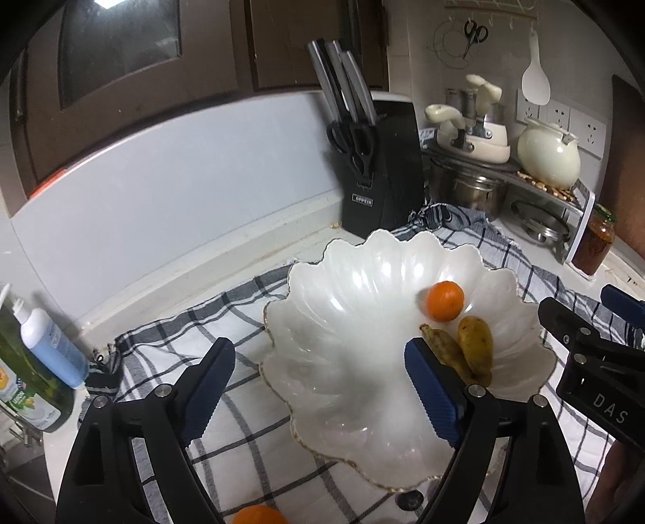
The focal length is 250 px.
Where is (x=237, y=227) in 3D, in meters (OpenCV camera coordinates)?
(-0.127, -0.071, 0.366)

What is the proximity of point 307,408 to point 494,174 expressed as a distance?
0.50 m

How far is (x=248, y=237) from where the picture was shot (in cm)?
37.3

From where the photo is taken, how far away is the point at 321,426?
0.536ft

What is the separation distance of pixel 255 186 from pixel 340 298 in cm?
21.0

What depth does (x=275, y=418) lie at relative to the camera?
20.6 centimetres

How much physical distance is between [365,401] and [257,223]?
0.30m

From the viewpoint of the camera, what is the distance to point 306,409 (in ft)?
0.57

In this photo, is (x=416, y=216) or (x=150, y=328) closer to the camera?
(x=150, y=328)

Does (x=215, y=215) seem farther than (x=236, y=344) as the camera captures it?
Yes

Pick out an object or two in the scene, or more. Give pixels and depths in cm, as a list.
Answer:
- checked cloth (226, 319): 30.4 cm
- orange (444, 300): 24.6 cm
- white scalloped bowl (323, 323): 27.0 cm
- spotted banana (444, 351): 21.1 cm
- yellow mango (477, 347): 18.1 cm

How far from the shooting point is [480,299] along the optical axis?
25.9 cm

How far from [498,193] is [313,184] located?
389 mm

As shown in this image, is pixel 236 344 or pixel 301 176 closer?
pixel 236 344

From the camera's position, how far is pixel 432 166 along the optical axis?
47.2cm

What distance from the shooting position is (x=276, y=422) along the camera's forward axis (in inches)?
8.02

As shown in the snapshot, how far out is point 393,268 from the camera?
0.31m

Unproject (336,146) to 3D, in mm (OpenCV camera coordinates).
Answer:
(25, -196, 345)
